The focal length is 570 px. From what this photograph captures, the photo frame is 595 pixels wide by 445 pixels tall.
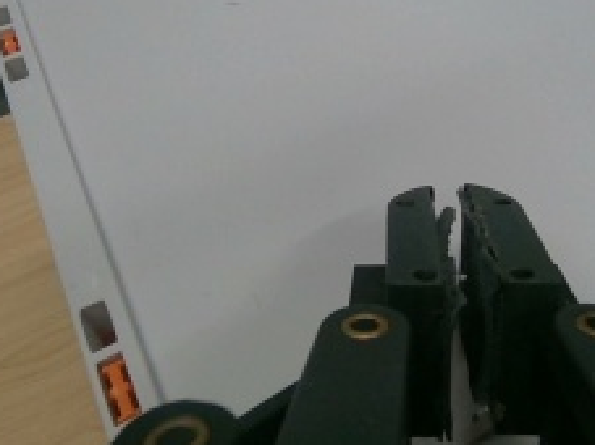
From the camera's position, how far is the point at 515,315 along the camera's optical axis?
0.237ft

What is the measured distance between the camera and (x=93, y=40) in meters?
0.17

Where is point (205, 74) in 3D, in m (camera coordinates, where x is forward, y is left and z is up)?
(0.152, 0.023, 0.038)

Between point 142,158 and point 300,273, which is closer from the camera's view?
point 300,273

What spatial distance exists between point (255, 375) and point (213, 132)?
0.06 metres

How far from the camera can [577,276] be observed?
0.10 meters

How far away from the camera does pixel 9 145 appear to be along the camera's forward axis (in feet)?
1.29

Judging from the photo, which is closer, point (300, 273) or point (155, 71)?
point (300, 273)

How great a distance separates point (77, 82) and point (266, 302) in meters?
0.08

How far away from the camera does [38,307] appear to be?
320 millimetres

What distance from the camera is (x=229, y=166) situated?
133 millimetres

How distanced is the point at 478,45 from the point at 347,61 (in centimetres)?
3.6

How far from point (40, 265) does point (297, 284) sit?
0.861 feet

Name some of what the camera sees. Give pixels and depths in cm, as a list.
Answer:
- white lid [567,58]: 13.9 cm

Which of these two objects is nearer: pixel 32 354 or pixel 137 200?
pixel 137 200

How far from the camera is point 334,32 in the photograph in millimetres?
156

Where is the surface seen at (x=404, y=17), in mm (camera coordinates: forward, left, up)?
(157, -31, 58)

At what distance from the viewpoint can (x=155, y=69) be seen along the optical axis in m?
0.15
